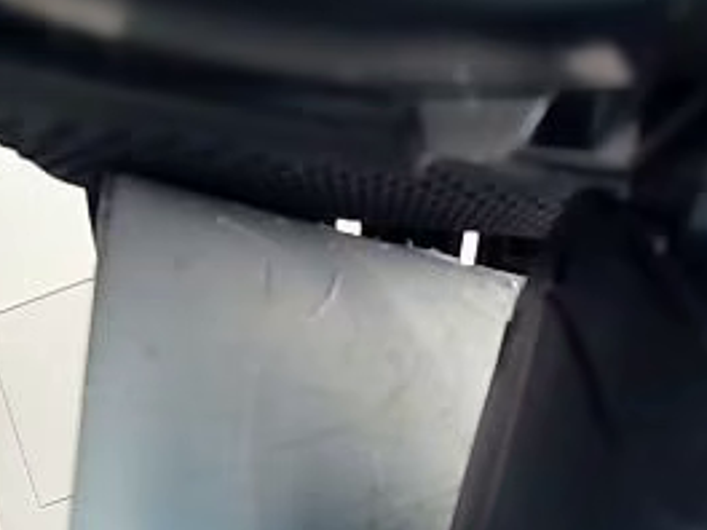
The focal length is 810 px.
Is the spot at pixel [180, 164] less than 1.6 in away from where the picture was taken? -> No
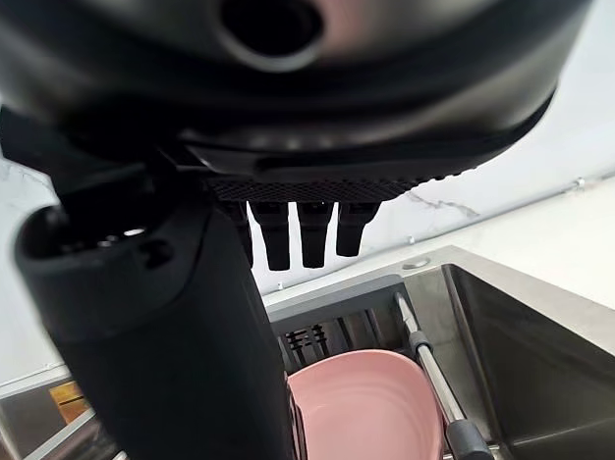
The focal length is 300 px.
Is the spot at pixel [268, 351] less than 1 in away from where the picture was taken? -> No
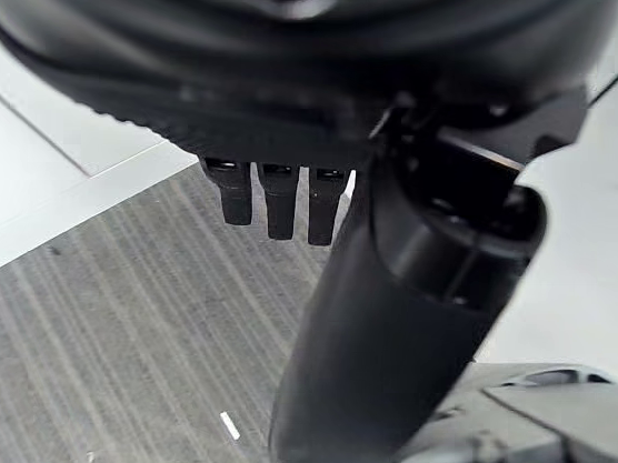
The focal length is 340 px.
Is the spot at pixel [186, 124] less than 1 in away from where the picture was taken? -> No
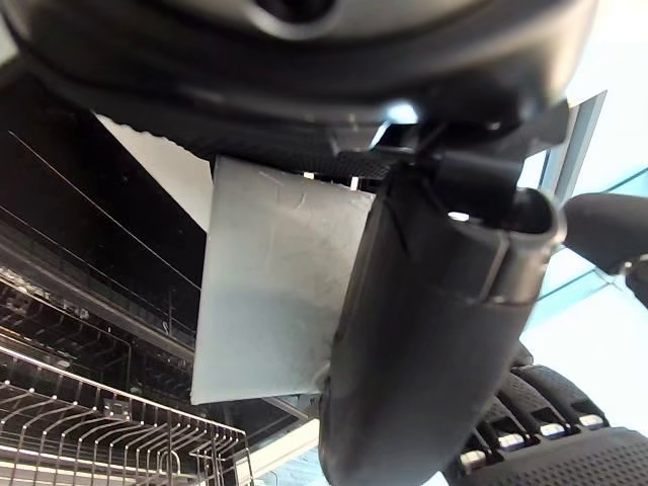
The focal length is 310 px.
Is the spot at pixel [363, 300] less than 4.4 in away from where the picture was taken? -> Yes
